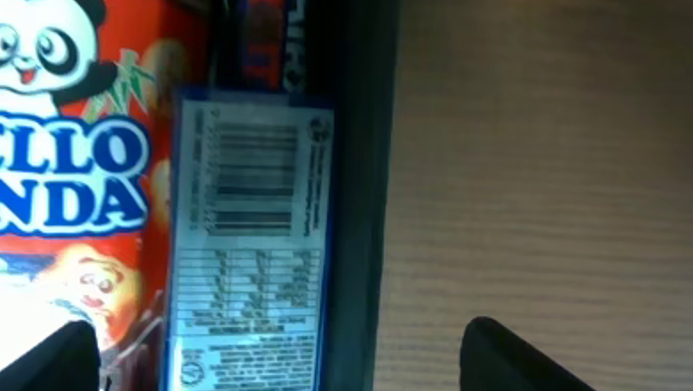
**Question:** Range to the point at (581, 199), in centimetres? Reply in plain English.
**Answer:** It's about 20.5 centimeters away.

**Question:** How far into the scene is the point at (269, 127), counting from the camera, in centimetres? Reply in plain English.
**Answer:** The point at (269, 127) sits about 12.5 centimeters away.

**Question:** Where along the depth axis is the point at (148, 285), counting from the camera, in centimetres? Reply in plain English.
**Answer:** Around 13.3 centimeters.

